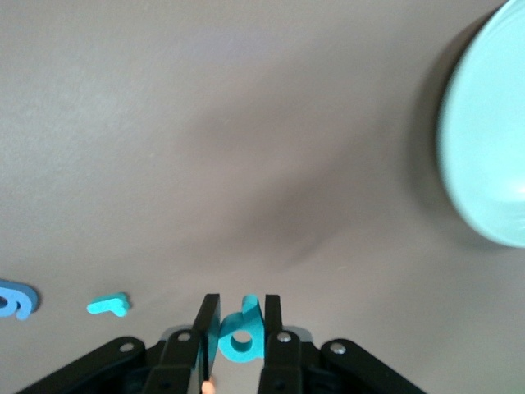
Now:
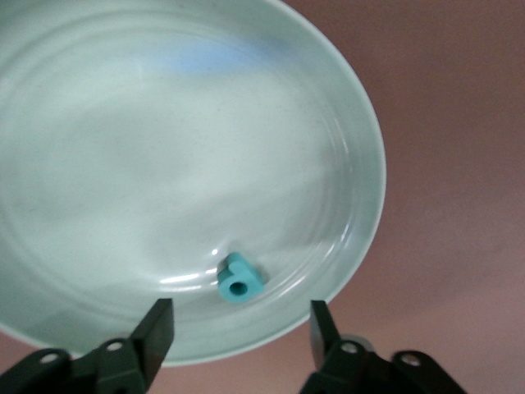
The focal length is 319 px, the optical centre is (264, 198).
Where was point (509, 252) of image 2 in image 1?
out of view
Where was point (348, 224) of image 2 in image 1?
out of view
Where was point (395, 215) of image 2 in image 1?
out of view
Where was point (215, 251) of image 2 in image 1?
out of view
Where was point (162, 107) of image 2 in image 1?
out of view
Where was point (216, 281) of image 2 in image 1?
out of view
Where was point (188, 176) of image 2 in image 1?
out of view
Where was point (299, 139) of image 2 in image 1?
out of view
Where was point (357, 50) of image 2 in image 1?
out of view
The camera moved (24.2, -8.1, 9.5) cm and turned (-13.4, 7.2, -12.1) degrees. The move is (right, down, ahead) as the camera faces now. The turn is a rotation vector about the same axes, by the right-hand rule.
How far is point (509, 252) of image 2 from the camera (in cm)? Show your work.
Match in image 1: out of view, so can't triangulate
Depth ≈ 22.9 cm
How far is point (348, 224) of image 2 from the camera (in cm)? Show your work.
Match in image 1: out of view, so can't triangulate
Depth ≈ 16.6 cm
